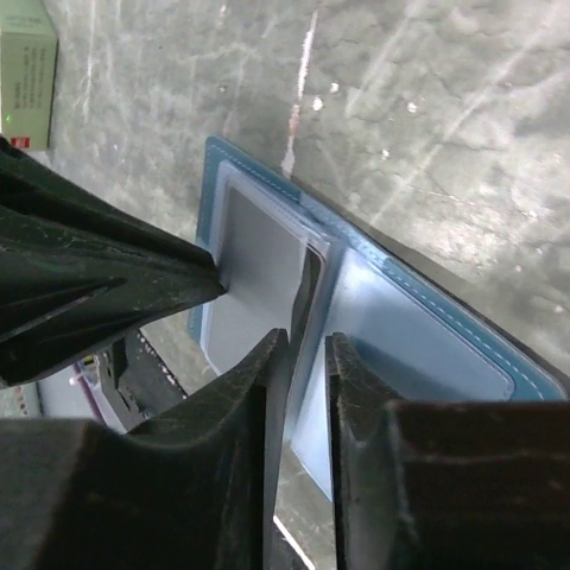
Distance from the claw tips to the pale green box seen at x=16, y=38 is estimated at 0.28 metres.
